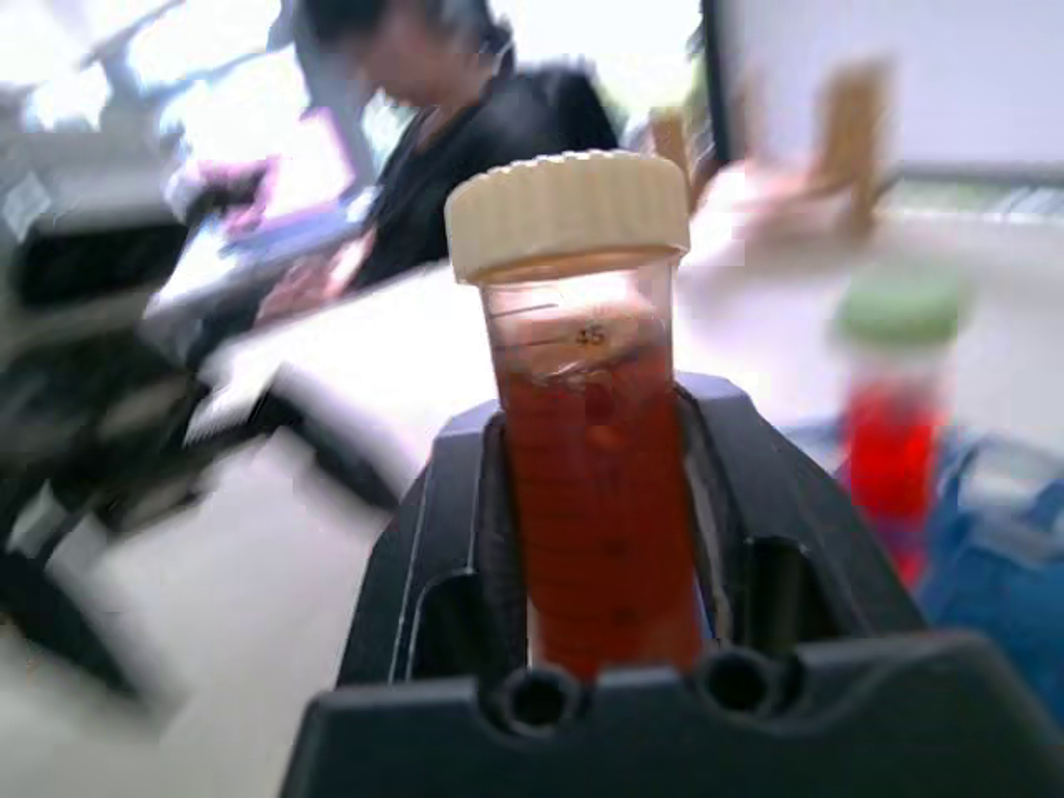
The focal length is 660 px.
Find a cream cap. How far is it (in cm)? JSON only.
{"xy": [574, 203], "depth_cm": 7.8}
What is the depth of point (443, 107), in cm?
92.6
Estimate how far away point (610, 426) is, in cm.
8.6
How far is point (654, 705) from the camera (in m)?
0.055
